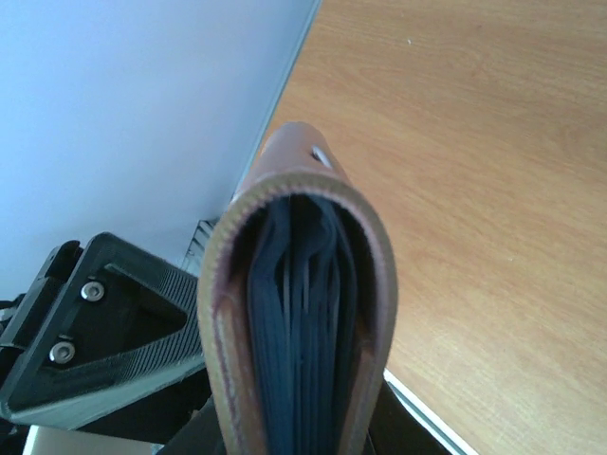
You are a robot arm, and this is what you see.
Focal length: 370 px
The distance between the lens and the spot at 253,80 is 0.69 m.
The spot at 224,111 sits deeper in the scene than the spot at 393,89, by 0.17 m.
The spot at 603,345 is at a depth of 0.34 m.
The spot at 253,80 and the spot at 393,89 sit about 0.29 m from each other.
The 3D distance between the spot at 603,345 and the spot at 252,134 comes to 0.63 m.
In this image, the depth of the spot at 586,191 is roughly 0.36 m.
